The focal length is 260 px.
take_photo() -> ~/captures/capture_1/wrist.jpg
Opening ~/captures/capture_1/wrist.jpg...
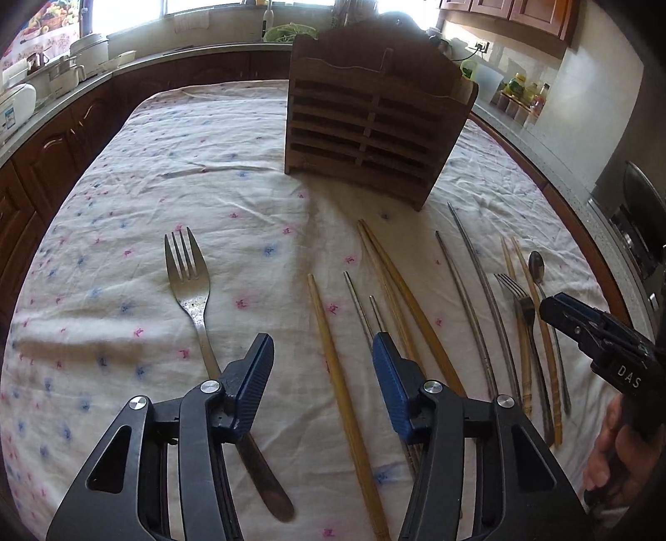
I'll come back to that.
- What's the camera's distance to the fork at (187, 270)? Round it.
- Roughly 16 cm from the viewpoint.
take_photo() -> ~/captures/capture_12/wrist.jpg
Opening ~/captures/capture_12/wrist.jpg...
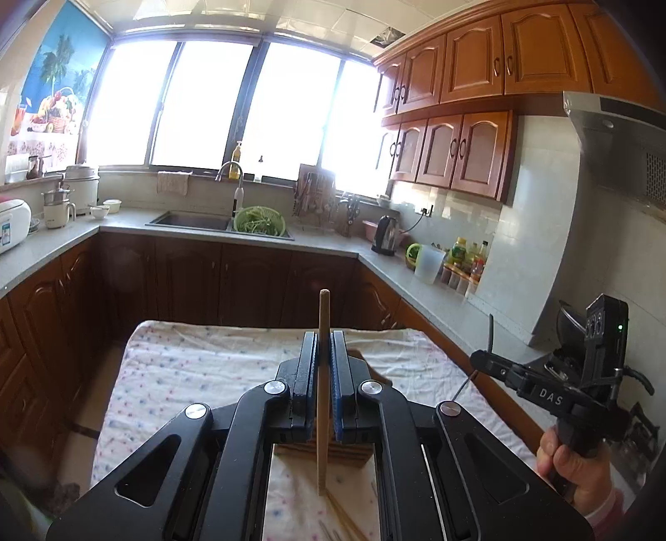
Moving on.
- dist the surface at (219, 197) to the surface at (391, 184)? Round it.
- 143 cm or so.
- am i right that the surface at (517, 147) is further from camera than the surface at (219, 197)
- Nope.
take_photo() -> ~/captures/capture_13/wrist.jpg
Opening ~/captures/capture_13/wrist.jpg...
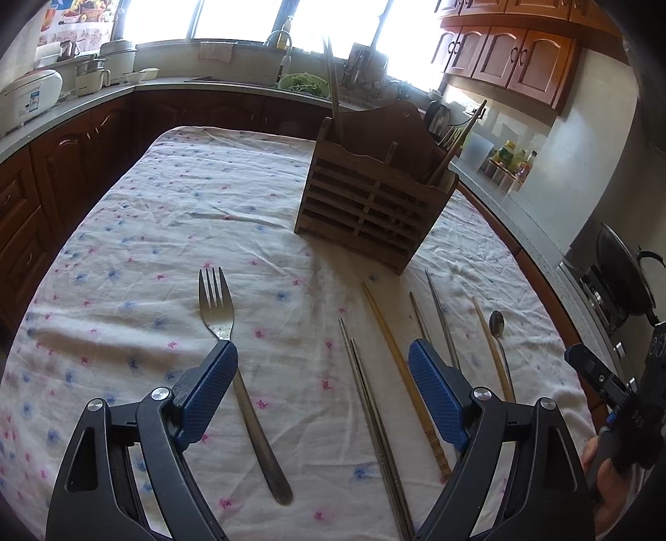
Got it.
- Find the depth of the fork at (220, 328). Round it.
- 19 cm, roughly.
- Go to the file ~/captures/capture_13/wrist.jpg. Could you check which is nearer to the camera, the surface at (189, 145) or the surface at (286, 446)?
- Pretty sure it's the surface at (286, 446).
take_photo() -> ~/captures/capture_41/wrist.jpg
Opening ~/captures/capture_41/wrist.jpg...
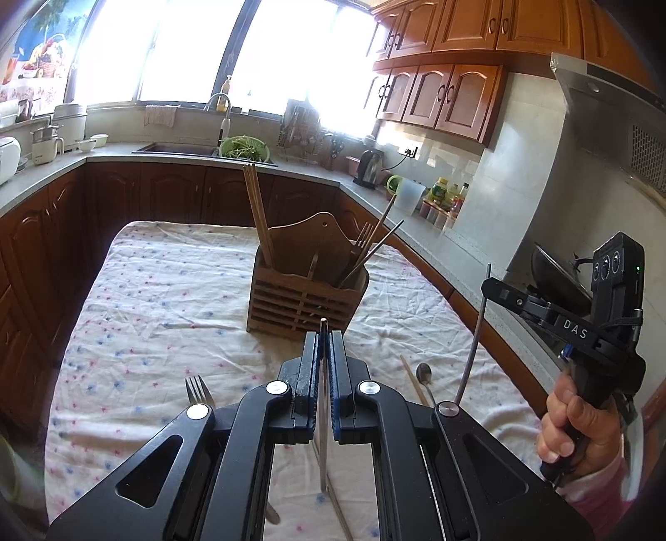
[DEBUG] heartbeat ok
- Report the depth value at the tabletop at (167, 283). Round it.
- It's roughly 40 cm from the lens.
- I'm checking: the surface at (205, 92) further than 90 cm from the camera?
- Yep.
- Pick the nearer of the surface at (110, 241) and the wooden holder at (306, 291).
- the wooden holder at (306, 291)
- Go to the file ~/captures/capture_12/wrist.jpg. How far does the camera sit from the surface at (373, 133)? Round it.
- 185 cm, roughly.
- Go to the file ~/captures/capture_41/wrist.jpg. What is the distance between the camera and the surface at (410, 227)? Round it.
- It's 99 cm away.
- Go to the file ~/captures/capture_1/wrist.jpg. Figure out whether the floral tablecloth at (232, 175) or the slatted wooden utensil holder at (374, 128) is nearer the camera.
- The slatted wooden utensil holder is closest.
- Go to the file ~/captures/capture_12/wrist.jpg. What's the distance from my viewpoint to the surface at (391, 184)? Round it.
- The surface at (391, 184) sits about 211 cm away.
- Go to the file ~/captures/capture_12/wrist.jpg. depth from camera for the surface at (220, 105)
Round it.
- The surface at (220, 105) sits about 154 cm away.
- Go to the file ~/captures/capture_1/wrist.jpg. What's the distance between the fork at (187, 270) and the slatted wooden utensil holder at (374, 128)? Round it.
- 18 cm or so.
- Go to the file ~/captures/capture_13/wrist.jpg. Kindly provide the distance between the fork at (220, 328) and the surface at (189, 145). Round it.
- About 42 cm apart.
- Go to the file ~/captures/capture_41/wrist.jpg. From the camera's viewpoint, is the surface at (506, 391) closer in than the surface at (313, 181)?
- Yep.
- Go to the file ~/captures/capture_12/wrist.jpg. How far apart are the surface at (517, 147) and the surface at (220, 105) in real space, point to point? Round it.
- It's about 192 cm.
